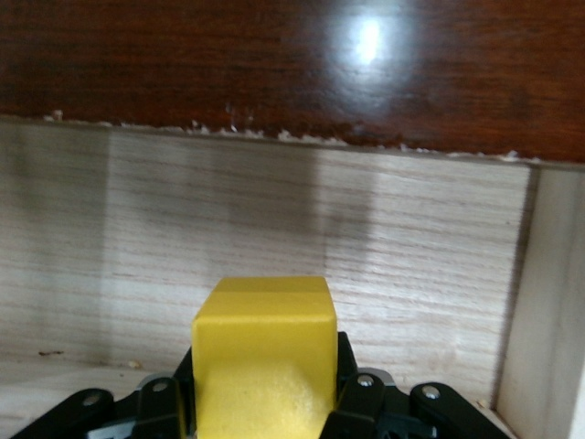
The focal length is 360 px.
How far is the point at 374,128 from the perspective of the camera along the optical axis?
0.350 feet

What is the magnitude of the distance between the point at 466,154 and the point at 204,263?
14.7cm

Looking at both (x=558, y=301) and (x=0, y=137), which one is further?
(x=0, y=137)

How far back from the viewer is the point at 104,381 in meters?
0.193

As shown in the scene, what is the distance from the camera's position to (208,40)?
107mm

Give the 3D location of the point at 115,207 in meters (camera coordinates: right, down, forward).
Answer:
(-0.101, -0.008, 0.199)

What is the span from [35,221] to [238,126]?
6.43 inches

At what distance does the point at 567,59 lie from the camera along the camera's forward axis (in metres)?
0.105

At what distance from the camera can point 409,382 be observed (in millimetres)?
206

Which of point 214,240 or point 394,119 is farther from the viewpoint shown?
point 214,240

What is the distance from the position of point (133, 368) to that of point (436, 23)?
0.225 meters

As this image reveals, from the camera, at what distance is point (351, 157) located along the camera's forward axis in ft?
0.637

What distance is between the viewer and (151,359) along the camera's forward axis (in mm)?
207

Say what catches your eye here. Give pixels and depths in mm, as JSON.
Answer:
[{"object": "drawer floor", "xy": [274, 229], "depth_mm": 198}, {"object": "yellow block", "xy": [263, 358], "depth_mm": 123}]

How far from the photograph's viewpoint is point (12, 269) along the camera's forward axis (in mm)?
203

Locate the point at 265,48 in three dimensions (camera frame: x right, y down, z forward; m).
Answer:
(-0.009, -0.052, 0.106)

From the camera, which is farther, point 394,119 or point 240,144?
point 240,144

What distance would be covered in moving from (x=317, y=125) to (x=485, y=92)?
52 millimetres
